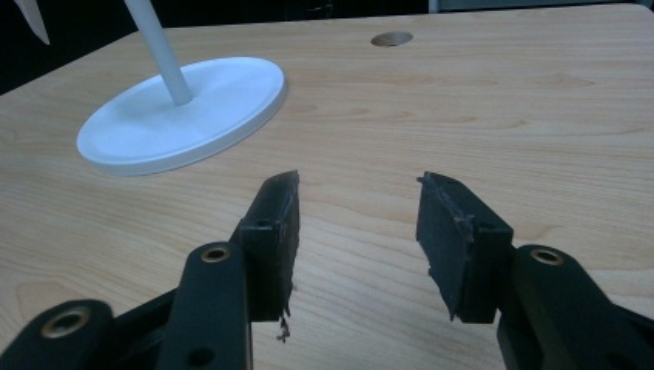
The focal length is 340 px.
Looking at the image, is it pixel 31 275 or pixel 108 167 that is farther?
pixel 108 167

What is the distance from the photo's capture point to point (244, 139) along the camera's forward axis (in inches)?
11.38

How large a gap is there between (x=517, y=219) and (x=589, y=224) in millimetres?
33

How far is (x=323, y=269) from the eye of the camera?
179 millimetres

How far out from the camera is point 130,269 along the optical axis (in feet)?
0.659

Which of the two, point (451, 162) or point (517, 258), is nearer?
point (517, 258)

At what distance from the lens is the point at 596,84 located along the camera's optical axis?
0.859 ft

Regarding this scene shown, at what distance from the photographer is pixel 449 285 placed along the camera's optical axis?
81 millimetres

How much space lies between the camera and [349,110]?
0.296 meters

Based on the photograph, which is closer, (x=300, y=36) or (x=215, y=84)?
(x=215, y=84)

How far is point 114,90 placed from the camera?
0.439m

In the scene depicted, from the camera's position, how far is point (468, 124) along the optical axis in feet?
0.824

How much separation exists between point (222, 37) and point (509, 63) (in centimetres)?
42.0

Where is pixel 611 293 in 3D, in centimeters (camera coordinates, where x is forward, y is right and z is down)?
(14.4, 12.4, 4.7)

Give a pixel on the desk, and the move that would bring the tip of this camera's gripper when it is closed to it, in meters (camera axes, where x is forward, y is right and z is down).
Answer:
(500,99), offset (0.157, 0.132, -0.075)

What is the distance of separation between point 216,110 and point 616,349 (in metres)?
0.318

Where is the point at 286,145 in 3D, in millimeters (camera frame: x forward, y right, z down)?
(272, -33, -31)
